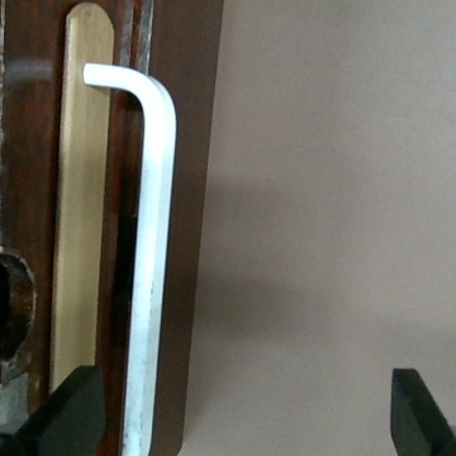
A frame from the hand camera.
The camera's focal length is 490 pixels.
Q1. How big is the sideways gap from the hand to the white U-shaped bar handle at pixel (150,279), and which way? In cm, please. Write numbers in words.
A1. four centimetres to the left

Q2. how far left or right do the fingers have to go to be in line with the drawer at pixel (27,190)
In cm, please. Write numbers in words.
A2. seven centimetres to the left

